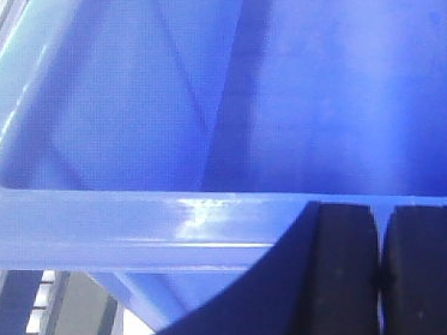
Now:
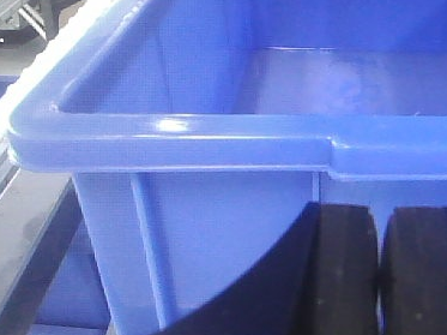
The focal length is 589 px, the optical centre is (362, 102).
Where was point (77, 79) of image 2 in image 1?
[17, 112]
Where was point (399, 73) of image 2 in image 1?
out of view
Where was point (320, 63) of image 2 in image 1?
out of view
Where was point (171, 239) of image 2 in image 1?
[168, 273]
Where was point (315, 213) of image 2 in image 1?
on the gripper
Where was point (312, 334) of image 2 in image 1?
on the gripper
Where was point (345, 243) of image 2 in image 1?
on the gripper
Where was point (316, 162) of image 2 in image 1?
hidden
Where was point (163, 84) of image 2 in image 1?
[152, 14]
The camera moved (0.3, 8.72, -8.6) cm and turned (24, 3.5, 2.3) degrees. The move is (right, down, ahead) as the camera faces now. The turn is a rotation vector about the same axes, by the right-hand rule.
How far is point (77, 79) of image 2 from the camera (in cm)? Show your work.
Same point in image 1: (17, 112)
Lens distortion: small
With the camera's turn undone = (17, 112) rotated by (-24, -3.5, -2.3) degrees = (-70, 400)
Parallax in y = 400 - 79 = 321 px
Pixels from centre = 400 - 102 = 298 px
Depth = (focal length * move down - pixels from centre * move ahead) / parallax = (589 * 8.72 - 298 * (-8.6)) / 321 = (5136.08 - (-2562.8)) / 321 = 7698.88 / 321 = 24.0 cm
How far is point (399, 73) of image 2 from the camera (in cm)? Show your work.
Same point in image 1: out of view, so can't triangulate
Depth by eye: about 64.1 cm
